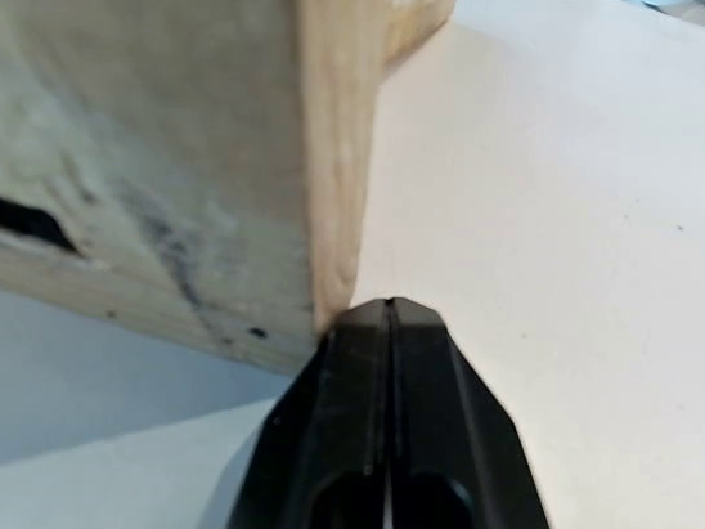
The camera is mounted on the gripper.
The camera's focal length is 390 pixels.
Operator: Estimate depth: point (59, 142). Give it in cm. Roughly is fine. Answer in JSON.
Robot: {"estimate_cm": 7}
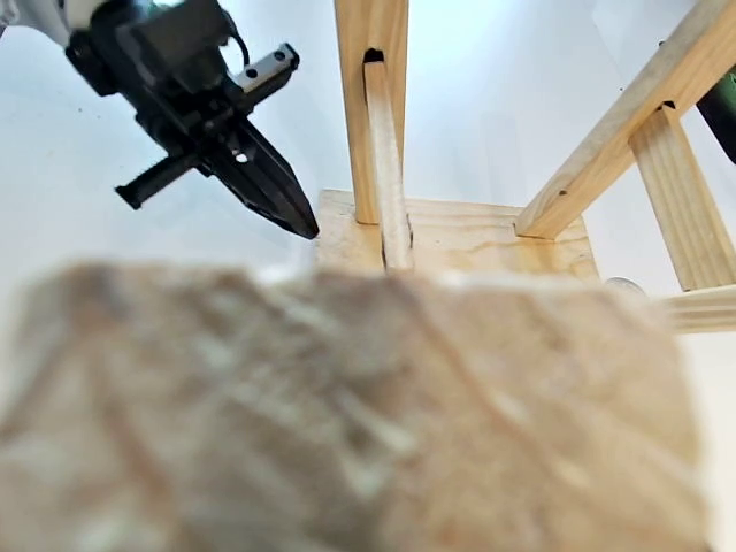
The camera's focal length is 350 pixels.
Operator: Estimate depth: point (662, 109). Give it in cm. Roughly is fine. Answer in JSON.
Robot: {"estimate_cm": 18}
